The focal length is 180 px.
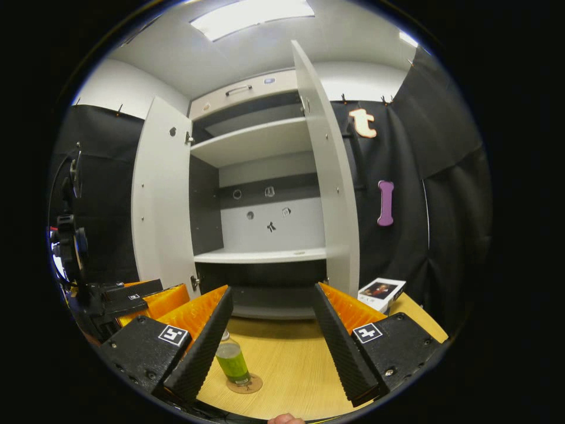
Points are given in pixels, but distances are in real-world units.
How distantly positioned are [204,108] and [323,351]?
109.2 cm

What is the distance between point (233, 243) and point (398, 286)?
0.765 m

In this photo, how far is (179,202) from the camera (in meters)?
0.568

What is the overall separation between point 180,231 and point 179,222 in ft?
0.120

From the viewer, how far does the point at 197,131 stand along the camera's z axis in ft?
2.165

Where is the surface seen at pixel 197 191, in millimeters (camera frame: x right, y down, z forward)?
(-356, -107, 689)

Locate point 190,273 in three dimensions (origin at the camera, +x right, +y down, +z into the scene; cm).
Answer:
(-34.4, 25.9, 57.0)

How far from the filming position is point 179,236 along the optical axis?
552 millimetres

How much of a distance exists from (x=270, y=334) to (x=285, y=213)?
0.557 m

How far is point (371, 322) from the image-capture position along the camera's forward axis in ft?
0.250

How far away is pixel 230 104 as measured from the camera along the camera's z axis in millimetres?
573

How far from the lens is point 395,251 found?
2.734ft

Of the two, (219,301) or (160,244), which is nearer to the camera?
(219,301)

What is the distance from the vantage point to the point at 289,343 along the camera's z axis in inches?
14.12

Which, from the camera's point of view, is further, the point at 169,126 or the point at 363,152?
the point at 363,152

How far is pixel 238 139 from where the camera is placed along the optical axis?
60.7cm

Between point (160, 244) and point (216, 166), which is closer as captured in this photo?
point (160, 244)

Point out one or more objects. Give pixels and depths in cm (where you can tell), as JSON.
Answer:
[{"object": "pale wall", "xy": [123, 83]}, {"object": "book", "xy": [381, 292], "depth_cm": 44.0}, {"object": "wooden floor", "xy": [279, 359]}]
